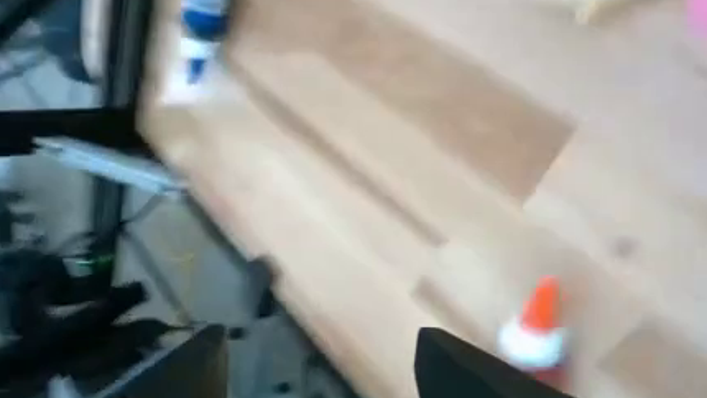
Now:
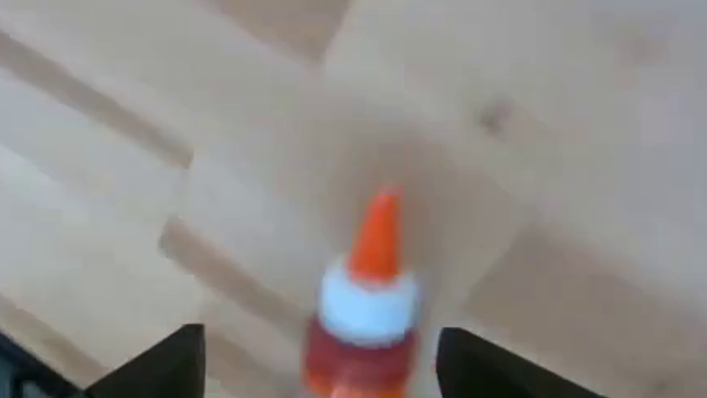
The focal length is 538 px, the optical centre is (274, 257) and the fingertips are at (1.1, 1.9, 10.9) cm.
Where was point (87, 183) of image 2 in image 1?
[379, 249]
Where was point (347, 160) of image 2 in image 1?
[533, 259]
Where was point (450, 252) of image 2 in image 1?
[593, 323]
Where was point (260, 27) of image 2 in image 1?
[493, 180]
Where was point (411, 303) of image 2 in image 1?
[560, 348]
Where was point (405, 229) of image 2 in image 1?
[560, 302]
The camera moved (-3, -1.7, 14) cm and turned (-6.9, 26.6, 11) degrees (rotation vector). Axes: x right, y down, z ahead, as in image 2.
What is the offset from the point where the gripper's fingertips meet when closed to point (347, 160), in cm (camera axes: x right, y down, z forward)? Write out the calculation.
Match in image 1: (533, 259)
Lens distortion: small
Without the rotation = (533, 259) rotated by (6.9, -26.6, -11) degrees = (258, 174)
Disparity in x = 258 - 347 = -89 px
Pixels from centre = 258 - 274 = -16 px
Depth = (focal length * move right - pixels from centre * move ahead) / disparity = (538 * (-3) - (-16) * 14) / (-89) = (-1614 - (-224)) / (-89) = -1390 / (-89) = 15.6 cm
Right of the camera = (x - centre x) * depth / focal length = (347 - 274) * 15.6 / 538 = 2.1 cm
Down from the camera = (y - centre y) * depth / focal length = (160 - 257) * 15.6 / 538 = -2.8 cm
Offset = (right, down, depth) - fingertips = (2.1, -2.8, 15.6) - (1.1, 1.9, 10.9) = (1.0, -4.7, 4.7) cm
Would closing now pinch that exact spot? no
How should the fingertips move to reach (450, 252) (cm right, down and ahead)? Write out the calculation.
Match in image 1: (593, 323)
Lens distortion: small
Without the rotation = (593, 323) rotated by (6.9, -26.6, -11) degrees = (313, 221)
Disparity in x = 313 - 450 = -137 px
Pixels from centre = 313 - 274 = 39 px
Depth = (focal length * move right - pixels from centre * move ahead) / disparity = (538 * (-3) - 39 * 14) / (-137) = (-1614 - 546) / (-137) = -2160 / (-137) = 15.8 cm
Right of the camera = (x - centre x) * depth / focal length = (450 - 274) * 15.8 / 538 = 5.2 cm
Down from the camera = (y - centre y) * depth / focal length = (252 - 257) * 15.8 / 538 = -0.1 cm
Offset = (right, down, depth) - fingertips = (5.2, -0.1, 15.8) - (1.1, 1.9, 10.9) = (4.1, -2.0, 4.9) cm
Would closing now pinch that exact spot? no
